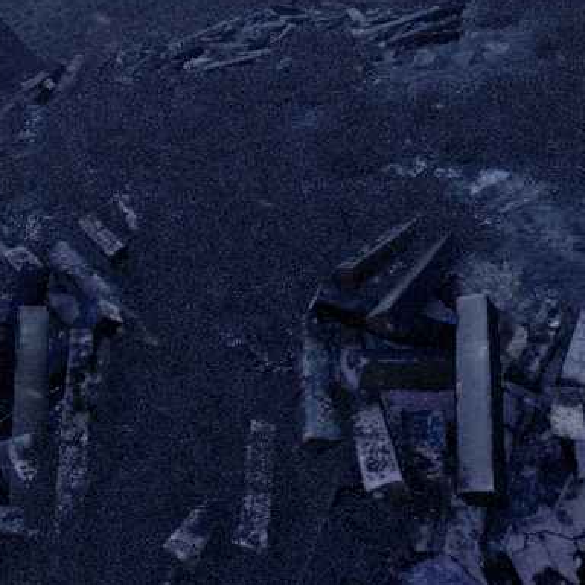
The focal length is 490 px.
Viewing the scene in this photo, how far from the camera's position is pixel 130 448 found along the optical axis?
282 cm

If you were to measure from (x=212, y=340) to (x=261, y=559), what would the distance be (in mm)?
1616

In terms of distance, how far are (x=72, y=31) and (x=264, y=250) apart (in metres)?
12.0

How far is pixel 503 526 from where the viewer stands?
2.42 metres

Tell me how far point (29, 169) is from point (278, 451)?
6.48 meters

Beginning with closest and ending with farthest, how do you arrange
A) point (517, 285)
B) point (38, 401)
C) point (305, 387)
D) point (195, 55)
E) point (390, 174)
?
point (305, 387), point (38, 401), point (517, 285), point (390, 174), point (195, 55)

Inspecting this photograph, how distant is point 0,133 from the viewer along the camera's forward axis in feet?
29.2

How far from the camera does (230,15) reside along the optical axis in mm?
11396

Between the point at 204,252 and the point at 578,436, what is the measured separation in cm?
303

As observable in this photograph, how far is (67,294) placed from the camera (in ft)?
13.9

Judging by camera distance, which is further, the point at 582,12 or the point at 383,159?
the point at 582,12

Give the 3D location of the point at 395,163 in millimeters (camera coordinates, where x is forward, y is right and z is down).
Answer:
(5208, 1047, -1308)

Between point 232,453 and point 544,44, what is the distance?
6.61 meters

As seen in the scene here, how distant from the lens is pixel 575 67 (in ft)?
18.2

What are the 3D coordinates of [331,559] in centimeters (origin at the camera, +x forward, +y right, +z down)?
(228, 18, 130)

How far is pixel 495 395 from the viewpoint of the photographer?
273 centimetres

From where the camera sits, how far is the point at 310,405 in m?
2.75

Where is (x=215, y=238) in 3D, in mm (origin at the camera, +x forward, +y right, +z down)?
(4540, -726, -485)

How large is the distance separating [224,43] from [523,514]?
963 cm

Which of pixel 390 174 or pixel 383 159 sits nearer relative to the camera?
pixel 390 174

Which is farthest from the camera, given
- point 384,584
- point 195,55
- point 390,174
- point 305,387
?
point 195,55

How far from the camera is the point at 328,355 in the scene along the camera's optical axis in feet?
10.6

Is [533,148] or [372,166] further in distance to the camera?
[372,166]
